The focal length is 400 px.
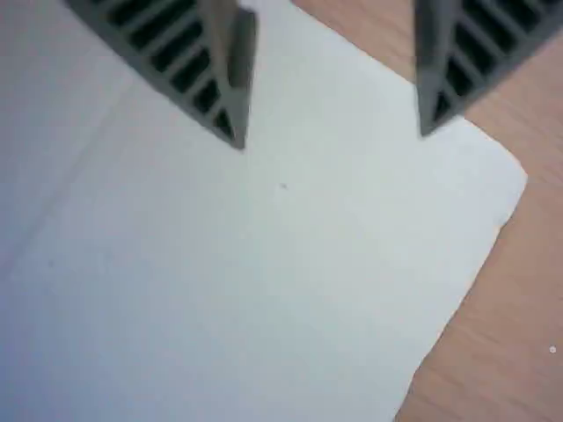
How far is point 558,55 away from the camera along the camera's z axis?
0.667ft

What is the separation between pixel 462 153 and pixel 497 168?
0.018 metres

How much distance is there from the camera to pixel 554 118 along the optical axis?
20.3 centimetres

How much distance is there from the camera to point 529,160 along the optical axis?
20.5cm

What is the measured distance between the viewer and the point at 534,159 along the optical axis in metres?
0.204

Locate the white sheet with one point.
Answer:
(265,291)

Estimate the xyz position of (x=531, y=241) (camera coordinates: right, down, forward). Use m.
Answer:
(0.128, 0.015, 0.203)

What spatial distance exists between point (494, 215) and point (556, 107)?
0.069 meters

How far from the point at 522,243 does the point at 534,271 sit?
0.58 inches

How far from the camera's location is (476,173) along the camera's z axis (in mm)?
191

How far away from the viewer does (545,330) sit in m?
0.200

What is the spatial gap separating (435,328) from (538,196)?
87 millimetres

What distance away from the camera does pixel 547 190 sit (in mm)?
203

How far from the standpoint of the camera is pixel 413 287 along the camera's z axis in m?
0.191

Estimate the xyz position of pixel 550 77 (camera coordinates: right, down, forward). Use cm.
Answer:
(13.8, -6.9, 20.4)
